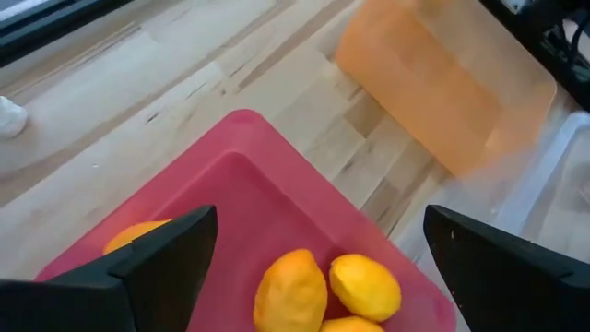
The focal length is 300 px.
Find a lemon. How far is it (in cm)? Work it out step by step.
Location: (363, 284)
Edges: (343, 304), (385, 268)
Apparent size = √((385 - 343)² + (304 - 268)²) = 55 px
Physical size ≈ 4.7 cm
Depth = focal length · physical size / apparent size = 300 · 4.7 / 55 = 25.6 cm
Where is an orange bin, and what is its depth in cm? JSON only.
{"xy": [429, 52], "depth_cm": 42.1}
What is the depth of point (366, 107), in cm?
35.8
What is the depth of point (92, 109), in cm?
26.0
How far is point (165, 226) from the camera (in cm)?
8.6
